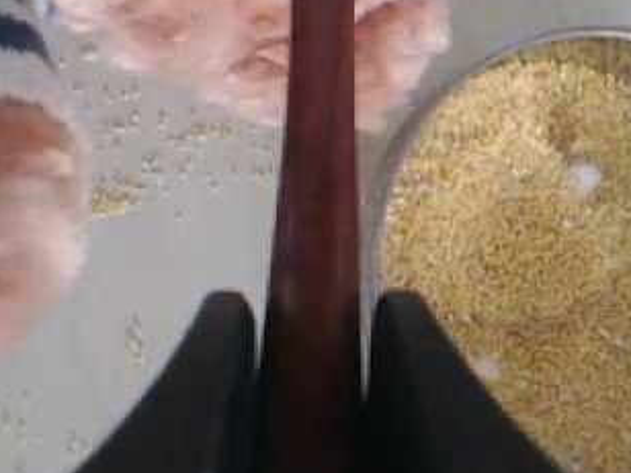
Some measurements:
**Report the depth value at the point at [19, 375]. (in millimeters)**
305 millimeters

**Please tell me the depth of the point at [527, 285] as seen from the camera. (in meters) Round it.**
0.30 meters

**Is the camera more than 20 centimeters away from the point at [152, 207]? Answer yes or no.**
Yes

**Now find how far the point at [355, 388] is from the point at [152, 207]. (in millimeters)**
217 millimeters

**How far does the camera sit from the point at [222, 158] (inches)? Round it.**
12 inches

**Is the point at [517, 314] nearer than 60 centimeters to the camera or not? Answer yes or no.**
Yes

